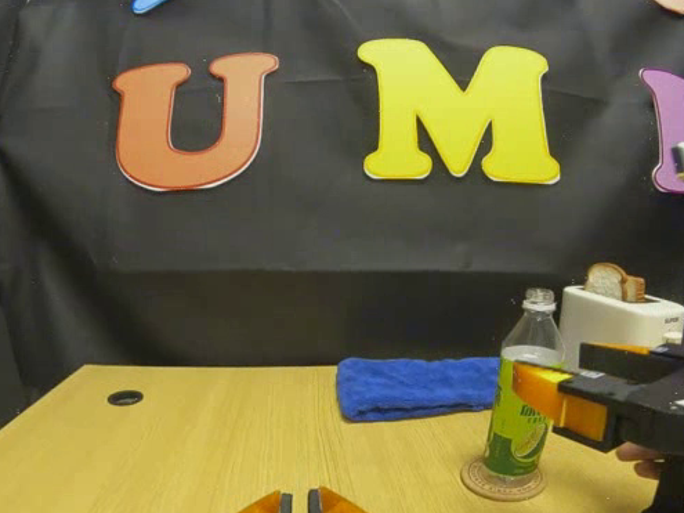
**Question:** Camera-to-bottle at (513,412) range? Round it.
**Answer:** 33 cm

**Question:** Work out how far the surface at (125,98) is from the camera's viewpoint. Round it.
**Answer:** 71 cm

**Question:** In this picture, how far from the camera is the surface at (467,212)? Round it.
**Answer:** 69 cm

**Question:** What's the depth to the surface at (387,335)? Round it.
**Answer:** 69 cm

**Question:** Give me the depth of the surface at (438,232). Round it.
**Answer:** 69 cm

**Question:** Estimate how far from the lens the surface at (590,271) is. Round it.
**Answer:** 63 cm

